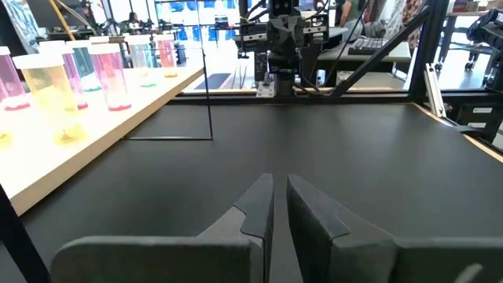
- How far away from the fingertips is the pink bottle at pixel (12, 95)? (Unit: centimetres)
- approximately 32.4 centimetres
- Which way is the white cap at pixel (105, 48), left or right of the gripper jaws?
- left
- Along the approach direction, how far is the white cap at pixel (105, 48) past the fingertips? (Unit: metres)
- approximately 0.157 metres
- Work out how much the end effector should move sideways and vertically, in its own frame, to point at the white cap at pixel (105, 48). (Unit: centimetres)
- 15.0 centimetres to the left / 5.9 centimetres up
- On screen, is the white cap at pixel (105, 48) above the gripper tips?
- yes
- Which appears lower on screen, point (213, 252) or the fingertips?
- point (213, 252)
